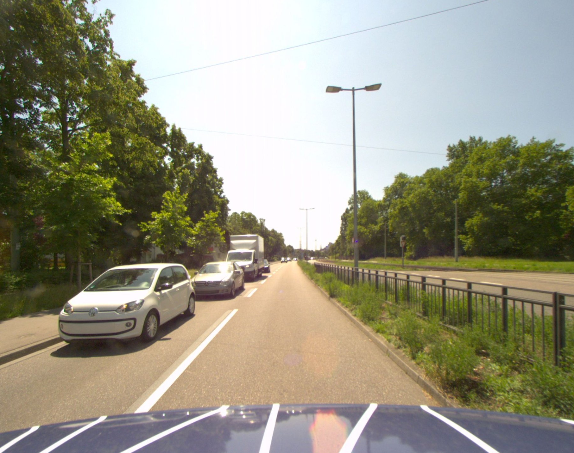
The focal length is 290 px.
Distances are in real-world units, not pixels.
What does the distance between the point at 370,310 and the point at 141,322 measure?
4.76 m

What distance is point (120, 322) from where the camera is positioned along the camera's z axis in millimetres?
4720

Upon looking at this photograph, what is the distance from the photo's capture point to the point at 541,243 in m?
48.1

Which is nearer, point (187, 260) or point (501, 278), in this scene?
point (501, 278)

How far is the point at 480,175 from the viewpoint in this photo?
5808cm

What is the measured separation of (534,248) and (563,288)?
43766mm

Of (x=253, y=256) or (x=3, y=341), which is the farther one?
(x=253, y=256)

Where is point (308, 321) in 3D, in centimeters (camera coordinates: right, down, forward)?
(53, 245, 719)

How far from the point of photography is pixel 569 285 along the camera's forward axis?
1407 centimetres

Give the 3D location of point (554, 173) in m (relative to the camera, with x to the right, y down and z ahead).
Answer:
(46.48, -8.95, 53.74)

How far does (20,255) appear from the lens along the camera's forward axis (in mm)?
14332

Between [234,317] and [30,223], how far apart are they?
8.41 m

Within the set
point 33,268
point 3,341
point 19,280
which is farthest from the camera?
point 33,268

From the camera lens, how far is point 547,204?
52518 millimetres

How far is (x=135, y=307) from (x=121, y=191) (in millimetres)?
19875

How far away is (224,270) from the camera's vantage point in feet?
41.4

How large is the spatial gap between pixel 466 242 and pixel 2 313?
211ft

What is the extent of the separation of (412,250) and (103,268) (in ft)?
233

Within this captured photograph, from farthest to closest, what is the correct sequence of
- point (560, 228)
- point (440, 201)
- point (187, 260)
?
point (440, 201), point (560, 228), point (187, 260)

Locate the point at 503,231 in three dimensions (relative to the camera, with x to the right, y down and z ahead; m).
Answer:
(39.24, 1.23, 54.28)

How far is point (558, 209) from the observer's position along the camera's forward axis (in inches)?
1846

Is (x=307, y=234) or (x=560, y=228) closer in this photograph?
(x=307, y=234)

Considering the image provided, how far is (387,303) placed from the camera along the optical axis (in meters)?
7.88
